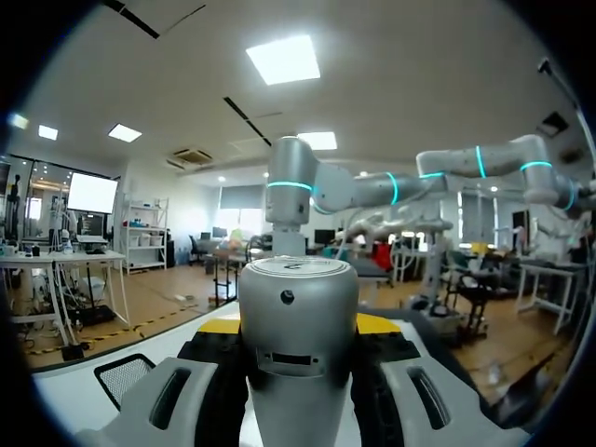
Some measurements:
the spot at pixel (203, 131) distance from the spot at pixel (216, 208) (centimeters): 323
estimated 3D distance, the spot at pixel (398, 122) to the spot at pixel (243, 195) (centimeters): 443
the spot at pixel (203, 131) depth (from camera) (centimeters): 266
the spot at pixel (216, 208)/the spot at pixel (398, 122) closer to camera: spot at pixel (398, 122)
distance between the spot at pixel (233, 187) and the spot at pixel (214, 314) (centimeters): 550
